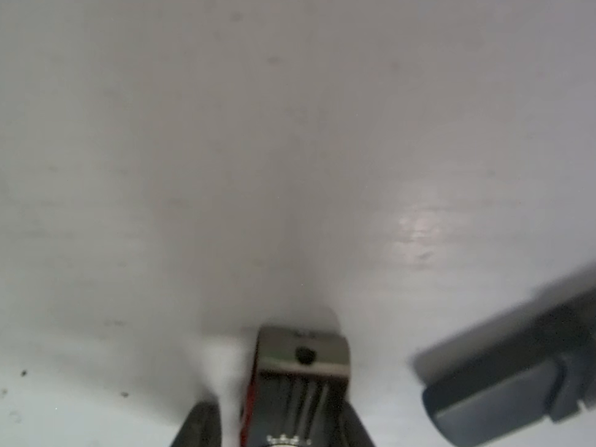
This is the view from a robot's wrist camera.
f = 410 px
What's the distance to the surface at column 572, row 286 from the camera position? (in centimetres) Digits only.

7.9

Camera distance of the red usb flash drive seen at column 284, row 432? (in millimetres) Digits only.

84

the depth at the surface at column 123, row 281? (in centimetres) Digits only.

7.4

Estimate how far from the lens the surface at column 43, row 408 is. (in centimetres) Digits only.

9.4

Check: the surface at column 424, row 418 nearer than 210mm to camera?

Yes.

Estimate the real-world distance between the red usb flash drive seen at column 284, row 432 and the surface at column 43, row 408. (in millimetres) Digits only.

56

